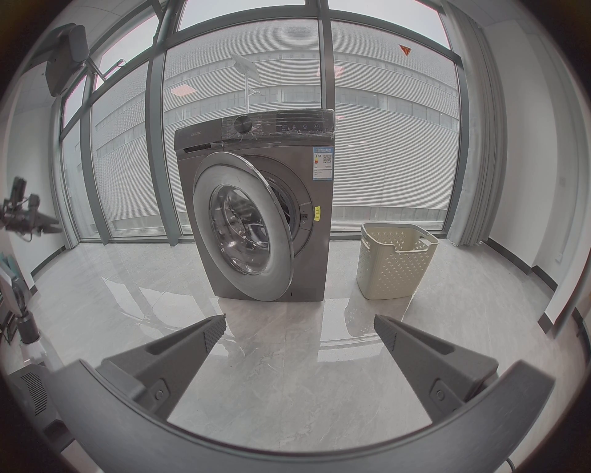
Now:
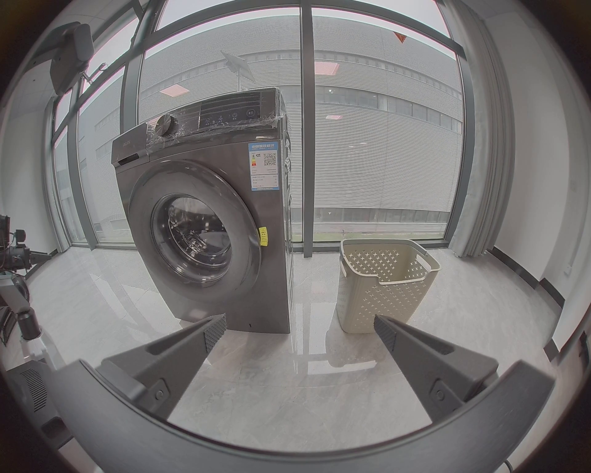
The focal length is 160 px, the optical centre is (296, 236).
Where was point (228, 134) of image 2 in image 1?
[299, 139]
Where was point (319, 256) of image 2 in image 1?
[334, 243]
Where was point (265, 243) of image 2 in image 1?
[318, 219]
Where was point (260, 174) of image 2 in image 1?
[320, 168]
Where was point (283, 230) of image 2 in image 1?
[331, 212]
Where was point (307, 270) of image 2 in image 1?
hidden
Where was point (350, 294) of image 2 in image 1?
[373, 262]
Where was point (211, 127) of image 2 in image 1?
[287, 132]
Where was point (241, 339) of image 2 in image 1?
[281, 308]
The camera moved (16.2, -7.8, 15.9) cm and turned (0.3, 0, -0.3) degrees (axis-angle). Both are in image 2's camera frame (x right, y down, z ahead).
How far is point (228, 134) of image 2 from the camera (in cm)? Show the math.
Match in image 1: (299, 139)
Lens distortion: too large to triangulate
Depth by eye ≈ 30.4 cm
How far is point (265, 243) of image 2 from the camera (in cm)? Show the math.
Match in image 1: (318, 219)
Lens distortion: small
Corrected for the turn = (318, 219) rotated by (-0.3, 0, 0.3) degrees = (318, 220)
Disparity in x = 318 − 265 = 53 px
Pixels from centre = 318 − 296 = 22 px
Depth = (focal length × move right − pixels from centre × move ahead) ÷ disparity = (160 × 16.2 − 22 × 15.9) ÷ 53 = (2592 − 349.8) ÷ 53 = 2242.2 ÷ 53 = 42.3 cm
